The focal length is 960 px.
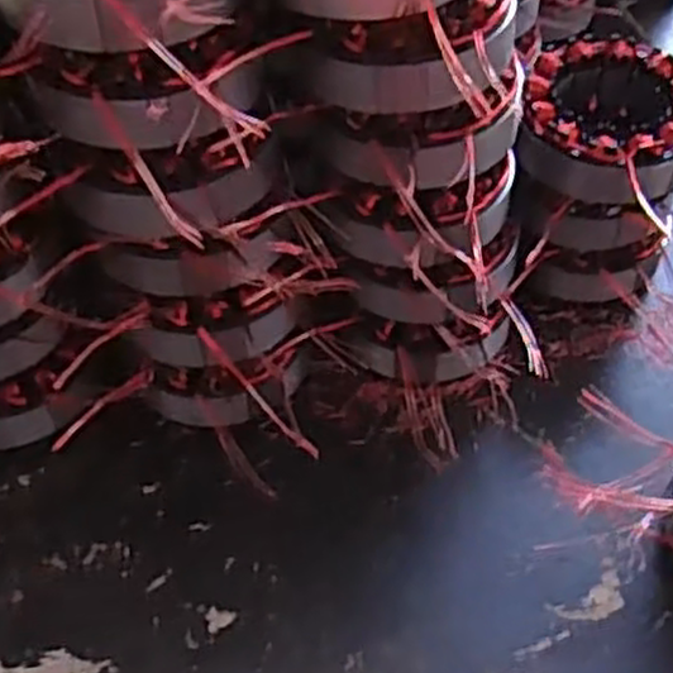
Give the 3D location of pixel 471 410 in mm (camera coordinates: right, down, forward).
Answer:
(65, 36, 460)

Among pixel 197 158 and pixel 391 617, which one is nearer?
pixel 197 158

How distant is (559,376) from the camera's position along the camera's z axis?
47.7cm

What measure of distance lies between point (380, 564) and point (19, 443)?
0.560 ft

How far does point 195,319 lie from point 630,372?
220 millimetres

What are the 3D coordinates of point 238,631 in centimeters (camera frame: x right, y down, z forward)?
(-4.0, 12.1, 39.3)

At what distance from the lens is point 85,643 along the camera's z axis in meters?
0.389

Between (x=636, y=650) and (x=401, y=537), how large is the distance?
4.26 inches

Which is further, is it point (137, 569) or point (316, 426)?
point (316, 426)

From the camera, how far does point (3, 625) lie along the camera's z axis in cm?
39.6

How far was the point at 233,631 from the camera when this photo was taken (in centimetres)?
39.3

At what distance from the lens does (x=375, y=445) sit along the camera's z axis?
45.2 centimetres

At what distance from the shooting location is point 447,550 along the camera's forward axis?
1.362 feet

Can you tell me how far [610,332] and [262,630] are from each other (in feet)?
0.764

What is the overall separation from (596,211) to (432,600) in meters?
0.193

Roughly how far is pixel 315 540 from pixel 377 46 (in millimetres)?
209

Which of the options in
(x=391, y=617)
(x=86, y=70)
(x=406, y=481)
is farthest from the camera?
(x=406, y=481)

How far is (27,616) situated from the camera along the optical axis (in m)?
0.399

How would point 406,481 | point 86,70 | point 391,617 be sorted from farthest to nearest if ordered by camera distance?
point 406,481, point 391,617, point 86,70

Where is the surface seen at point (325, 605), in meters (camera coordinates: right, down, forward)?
(-0.004, 0.112, 0.398)

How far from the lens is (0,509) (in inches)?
17.02

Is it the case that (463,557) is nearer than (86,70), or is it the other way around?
(86,70)

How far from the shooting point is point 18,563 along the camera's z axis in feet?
1.359
